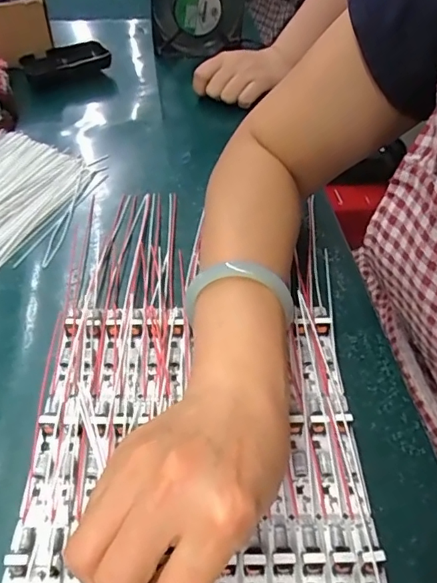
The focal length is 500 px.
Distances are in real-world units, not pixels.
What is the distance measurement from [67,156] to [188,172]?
0.406 ft

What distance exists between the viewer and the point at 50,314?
380 millimetres

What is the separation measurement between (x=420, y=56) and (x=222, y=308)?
17.7cm

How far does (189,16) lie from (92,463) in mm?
550

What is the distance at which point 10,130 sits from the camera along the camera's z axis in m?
0.502

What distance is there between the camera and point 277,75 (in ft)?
1.861

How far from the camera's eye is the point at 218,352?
27.4 centimetres

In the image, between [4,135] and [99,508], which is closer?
[99,508]

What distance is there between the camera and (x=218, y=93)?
561 millimetres

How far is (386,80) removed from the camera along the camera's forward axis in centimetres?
28.7

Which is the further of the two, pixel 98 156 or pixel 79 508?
pixel 98 156

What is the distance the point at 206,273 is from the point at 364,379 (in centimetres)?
13.3

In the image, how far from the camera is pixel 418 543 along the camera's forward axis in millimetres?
274

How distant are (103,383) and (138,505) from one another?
135 millimetres

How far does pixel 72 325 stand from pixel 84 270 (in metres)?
0.070

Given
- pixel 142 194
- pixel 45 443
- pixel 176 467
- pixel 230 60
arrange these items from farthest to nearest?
1. pixel 230 60
2. pixel 142 194
3. pixel 45 443
4. pixel 176 467

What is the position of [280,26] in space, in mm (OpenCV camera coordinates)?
(132, -562, 1033)

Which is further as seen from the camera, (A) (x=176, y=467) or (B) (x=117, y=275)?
(B) (x=117, y=275)

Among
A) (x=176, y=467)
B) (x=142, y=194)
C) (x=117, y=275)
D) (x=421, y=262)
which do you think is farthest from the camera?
(x=142, y=194)

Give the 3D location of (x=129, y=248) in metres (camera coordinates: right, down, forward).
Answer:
(-0.076, -0.037, 0.420)

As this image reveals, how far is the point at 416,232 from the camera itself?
272mm

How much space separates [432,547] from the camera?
0.272 metres

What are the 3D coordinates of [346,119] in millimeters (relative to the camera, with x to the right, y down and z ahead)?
(87, -116, 333)
